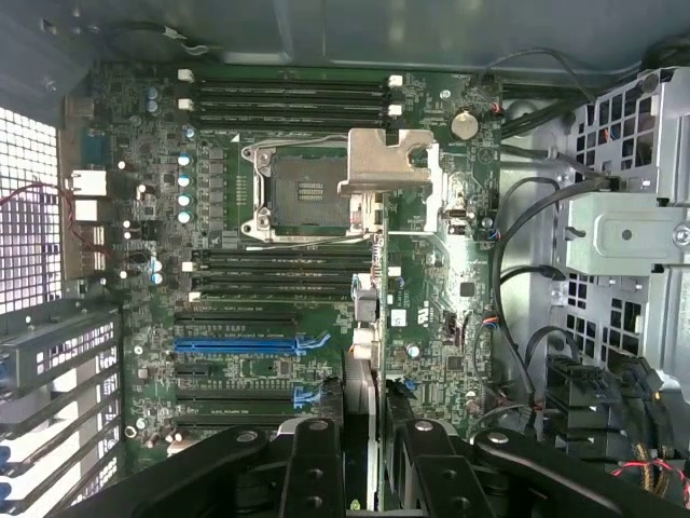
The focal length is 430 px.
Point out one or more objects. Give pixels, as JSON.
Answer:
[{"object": "gpu", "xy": [376, 280]}]

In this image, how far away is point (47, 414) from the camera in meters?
0.238

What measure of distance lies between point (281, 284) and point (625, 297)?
23.4cm

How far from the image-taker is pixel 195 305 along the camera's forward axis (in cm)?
31.9

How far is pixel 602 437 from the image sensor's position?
0.865 feet

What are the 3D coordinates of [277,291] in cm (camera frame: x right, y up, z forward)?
(-5.0, -2.1, 31.9)

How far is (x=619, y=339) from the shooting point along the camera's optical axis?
279 mm

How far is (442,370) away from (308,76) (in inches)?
9.59

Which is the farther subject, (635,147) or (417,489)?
(635,147)

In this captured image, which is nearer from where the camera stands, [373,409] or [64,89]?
[373,409]

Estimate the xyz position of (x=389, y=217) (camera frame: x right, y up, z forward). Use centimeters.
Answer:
(3.5, 3.5, 32.4)

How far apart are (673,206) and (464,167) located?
13.2cm

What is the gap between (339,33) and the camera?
26.2 centimetres

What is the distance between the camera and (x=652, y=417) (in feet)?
0.817

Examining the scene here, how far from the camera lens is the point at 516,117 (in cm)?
33.3

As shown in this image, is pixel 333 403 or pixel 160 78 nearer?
pixel 333 403

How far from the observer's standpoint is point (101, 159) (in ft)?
0.996

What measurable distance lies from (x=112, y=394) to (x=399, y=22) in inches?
12.47
